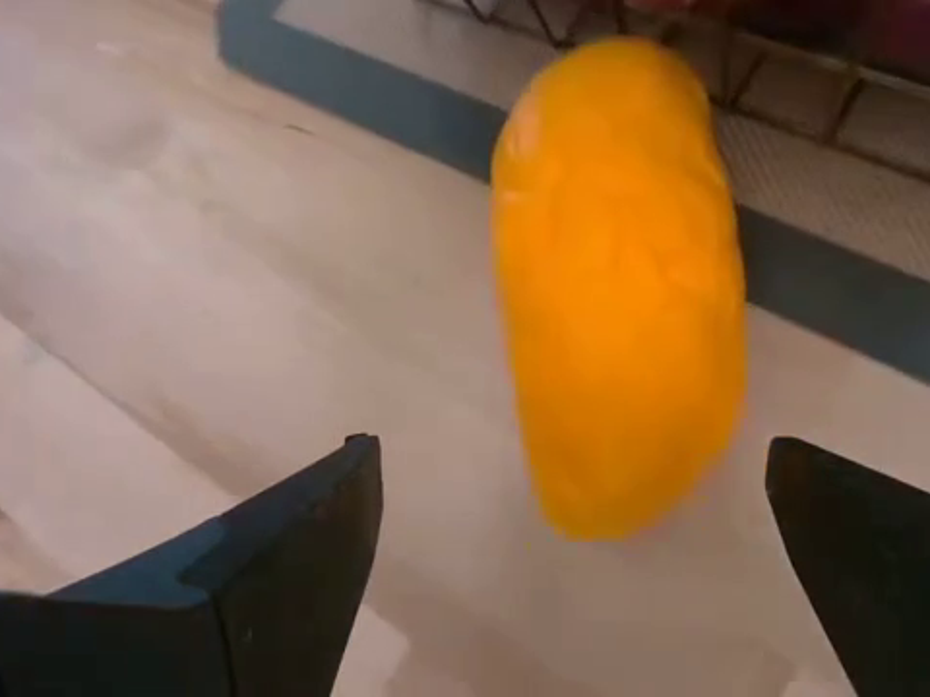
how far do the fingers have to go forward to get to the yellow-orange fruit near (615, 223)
3.2 centimetres.
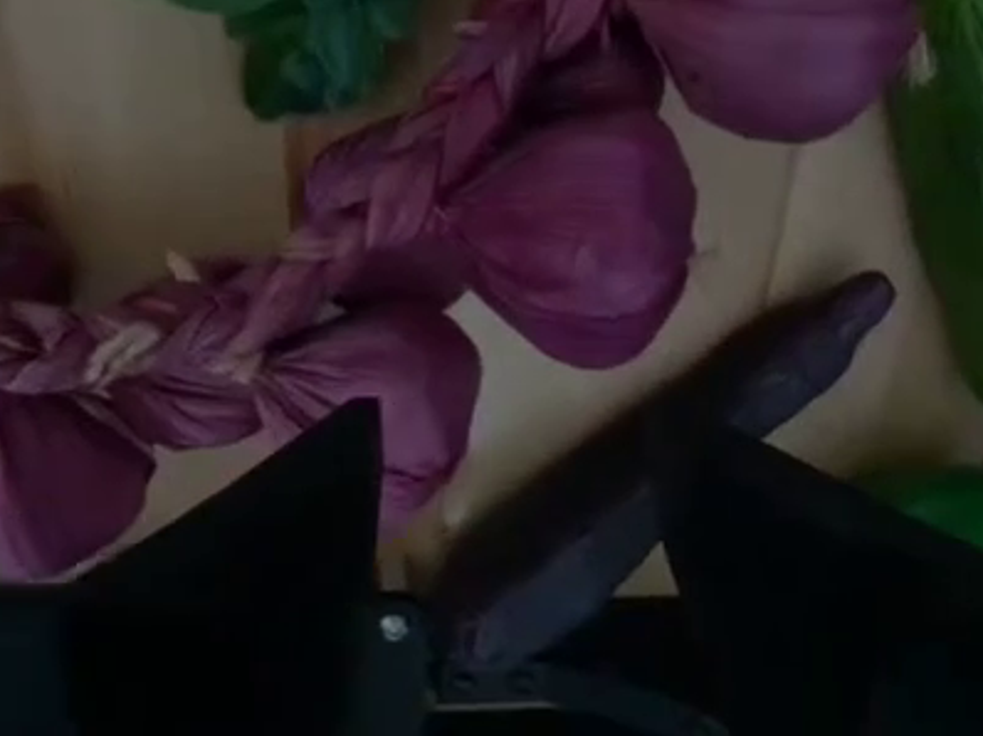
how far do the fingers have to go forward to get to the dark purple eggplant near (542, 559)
9.6 centimetres.
